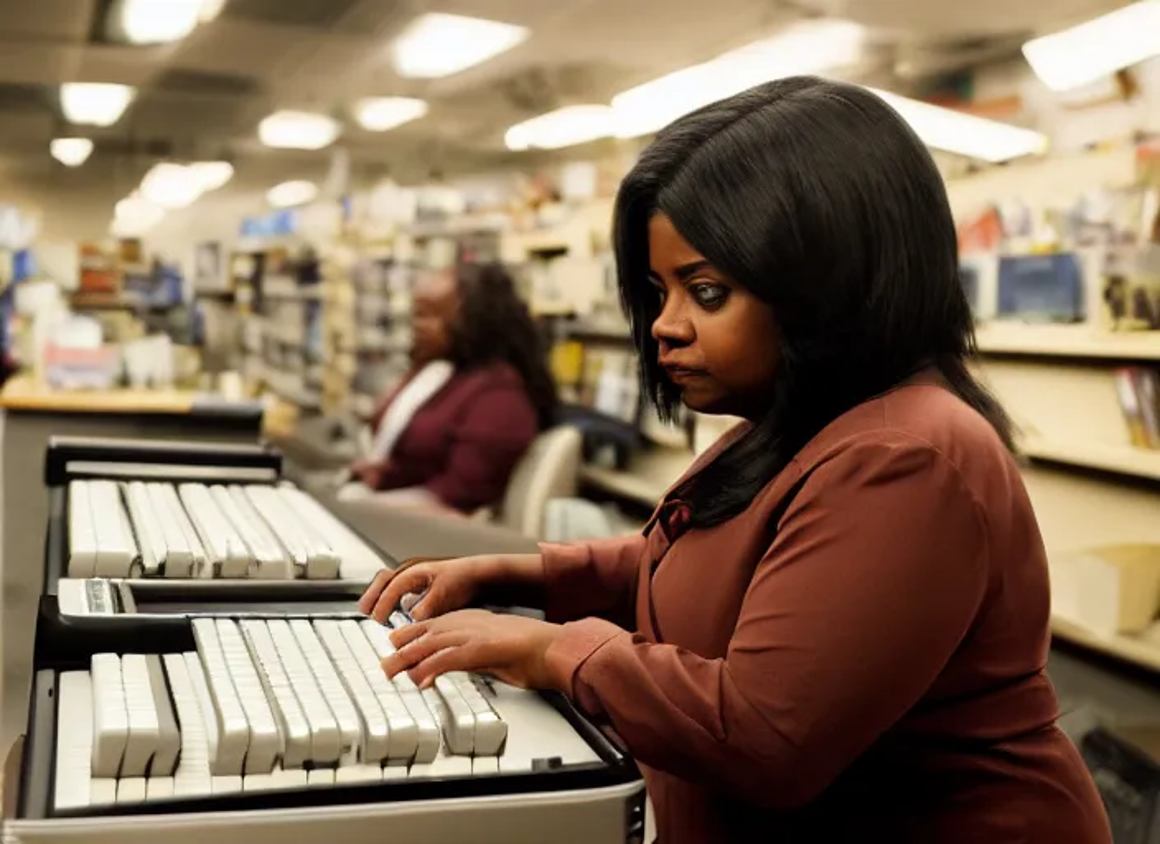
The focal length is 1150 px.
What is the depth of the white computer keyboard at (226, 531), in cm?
143.9
